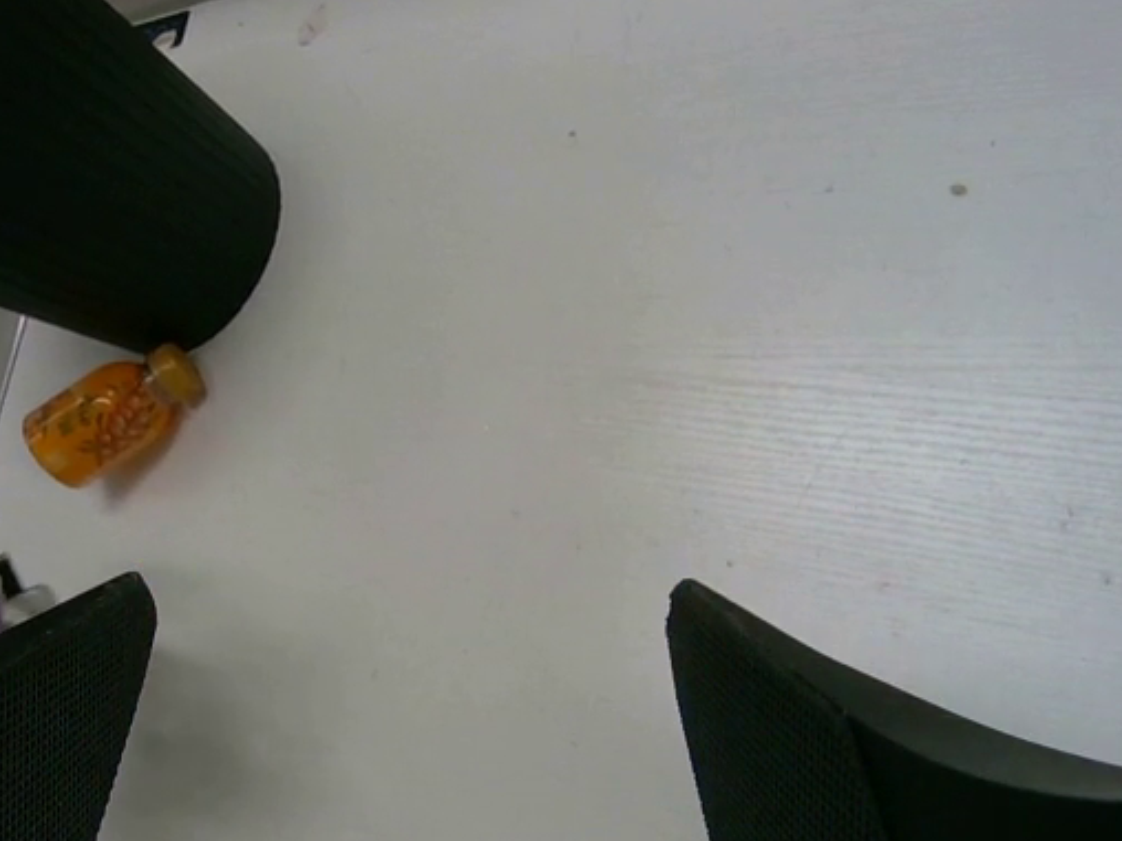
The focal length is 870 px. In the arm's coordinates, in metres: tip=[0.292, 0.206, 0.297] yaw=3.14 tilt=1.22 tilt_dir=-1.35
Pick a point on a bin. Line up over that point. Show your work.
Bin: at (9, 155)
Going straight down, the gripper lands at: (768, 687)
Offset right in the picture ≈ -0.307 m
Offset up in the picture ≈ 0.265 m
Picture right, in the arm's axes = (cos(yaw), sin(yaw)) = (cos(3.14), sin(3.14)) = (-1.000, 0.002)
Picture up, in the arm's axes = (-sin(yaw), cos(yaw)) = (-0.002, -1.000)
Move = offset right × picture right + offset up × picture up = -0.307 × (-1.000, 0.002) + 0.265 × (-0.002, -1.000) = (0.306, -0.266) m
Goal = tip + move = (0.292, 0.206) + (0.306, -0.266) = (0.598, -0.060) m
Distance to move = √(0.306² + (-0.266)²) = 0.405 m
Already lined up (within 0.02 m)? 0.405 ≥ 0.02, so no
